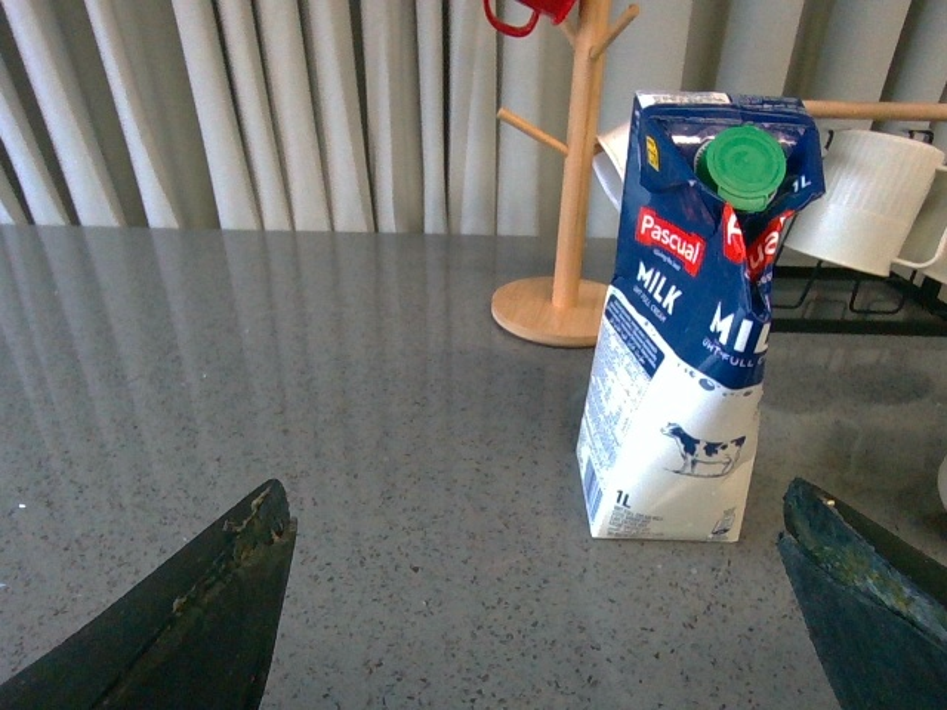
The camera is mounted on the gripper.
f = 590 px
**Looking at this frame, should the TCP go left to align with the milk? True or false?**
False

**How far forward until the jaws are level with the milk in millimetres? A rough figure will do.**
Around 132 millimetres forward.

